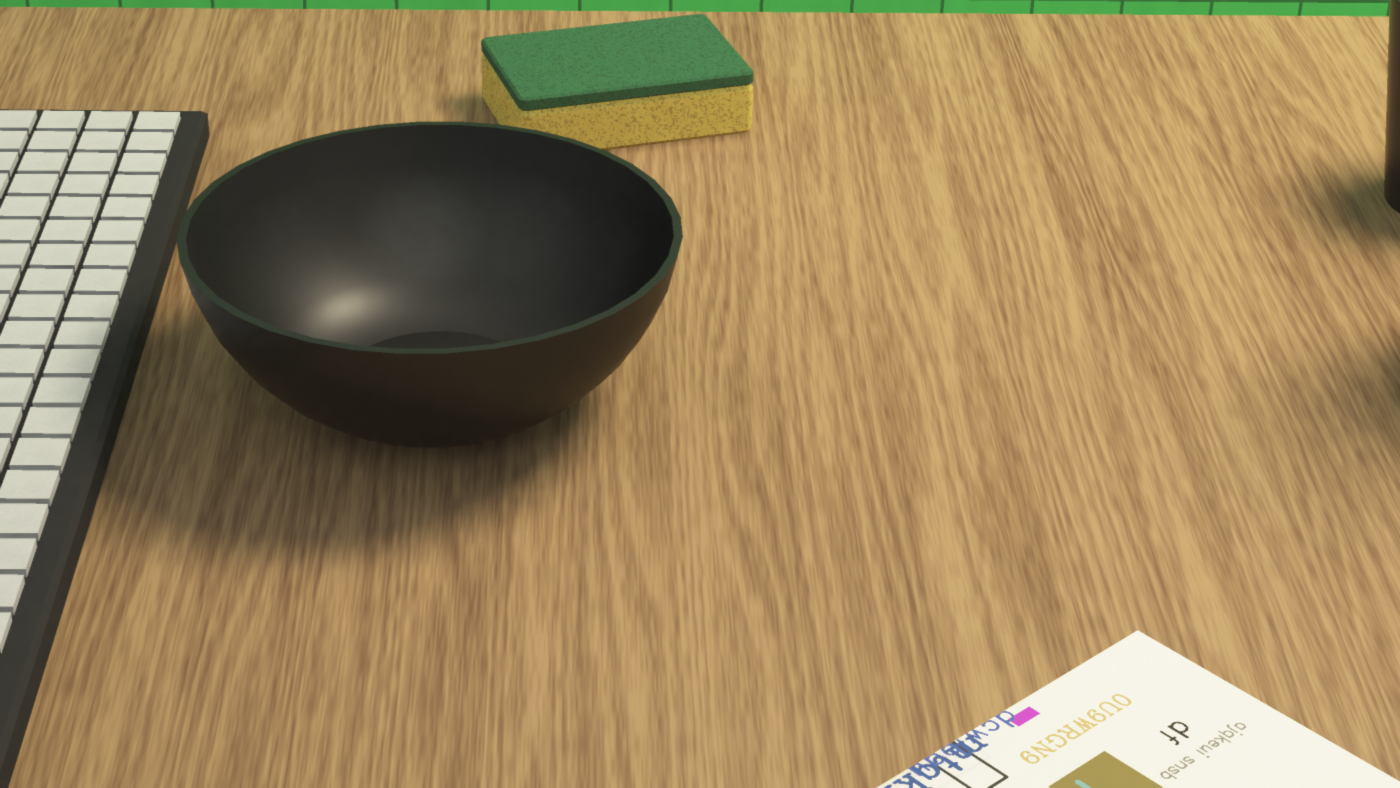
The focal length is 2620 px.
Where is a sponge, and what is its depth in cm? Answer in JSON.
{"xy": [620, 82], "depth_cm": 105.7}
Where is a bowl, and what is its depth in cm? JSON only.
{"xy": [431, 275], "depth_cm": 94.1}
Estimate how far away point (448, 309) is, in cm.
93.6
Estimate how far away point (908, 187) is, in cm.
104.4
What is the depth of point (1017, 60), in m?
1.155
